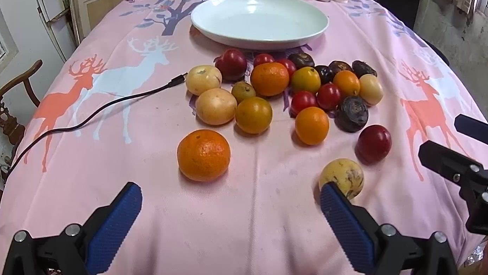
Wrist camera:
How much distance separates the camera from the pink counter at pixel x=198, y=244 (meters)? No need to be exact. 0.16 meters
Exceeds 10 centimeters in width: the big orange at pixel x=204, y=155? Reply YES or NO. NO
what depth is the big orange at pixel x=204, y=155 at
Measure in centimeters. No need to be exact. 17 centimeters
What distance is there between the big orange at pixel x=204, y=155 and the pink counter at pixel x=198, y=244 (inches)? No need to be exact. 3 inches
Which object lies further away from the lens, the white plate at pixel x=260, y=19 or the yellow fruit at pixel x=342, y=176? the white plate
